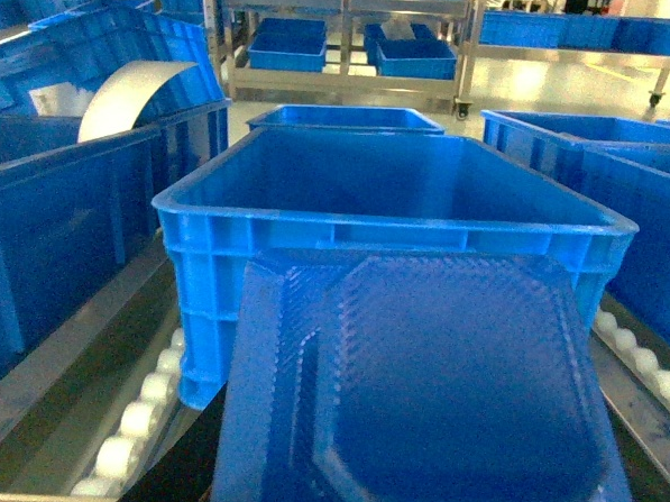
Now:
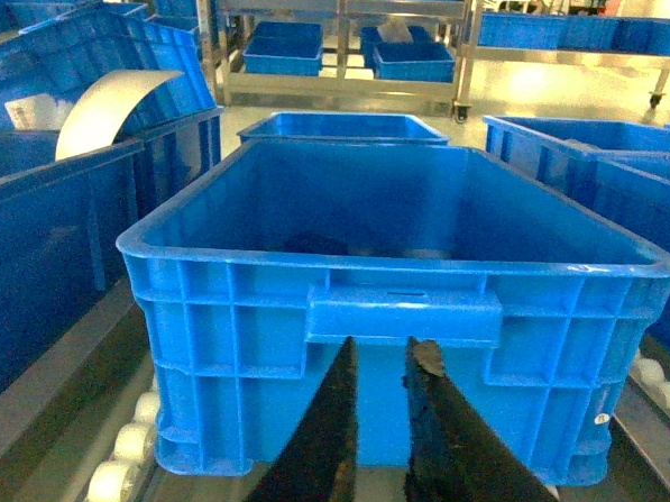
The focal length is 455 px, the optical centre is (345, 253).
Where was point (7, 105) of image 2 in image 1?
[31, 92]
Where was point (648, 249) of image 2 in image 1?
[609, 215]
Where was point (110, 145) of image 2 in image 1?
[131, 129]
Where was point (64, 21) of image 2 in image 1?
[87, 15]
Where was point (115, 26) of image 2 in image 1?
[133, 19]
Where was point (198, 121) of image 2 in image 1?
[207, 112]
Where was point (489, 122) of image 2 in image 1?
[486, 116]
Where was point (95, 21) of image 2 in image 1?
[116, 15]
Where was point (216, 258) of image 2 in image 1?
[238, 214]
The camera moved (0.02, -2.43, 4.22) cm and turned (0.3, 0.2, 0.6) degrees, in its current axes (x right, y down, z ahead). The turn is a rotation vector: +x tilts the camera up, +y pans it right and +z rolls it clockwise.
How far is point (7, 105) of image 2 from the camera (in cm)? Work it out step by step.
Same point in image 1: (31, 92)
Lens distortion: small
With the camera's turn undone = (31, 92) rotated by (-0.3, -0.2, -0.6) degrees = (28, 98)
Disparity in x = 28 − 7 = 21 px
Pixels from centre = 28 − 345 = -317 px
Depth = (focal length × move right − pixels from centre × move ahead) ÷ disparity = (455 × 0.02 − (-317) × 4.22) ÷ 21 = (9.1 − (-1337.74)) ÷ 21 = 1346.84 ÷ 21 = 64.1 cm
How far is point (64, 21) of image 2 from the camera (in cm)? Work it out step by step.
Same point in image 1: (87, 15)
Lens distortion: small
With the camera's turn undone = (87, 15) rotated by (-0.3, -0.2, -0.6) degrees = (83, 20)
Disparity in x = 83 − 64 = 19 px
Pixels from centre = 83 − 345 = -262 px
Depth = (focal length × move right − pixels from centre × move ahead) ÷ disparity = (455 × 0.02 − (-262) × 4.22) ÷ 19 = (9.1 − (-1105.64)) ÷ 19 = 1114.74 ÷ 19 = 58.7 cm
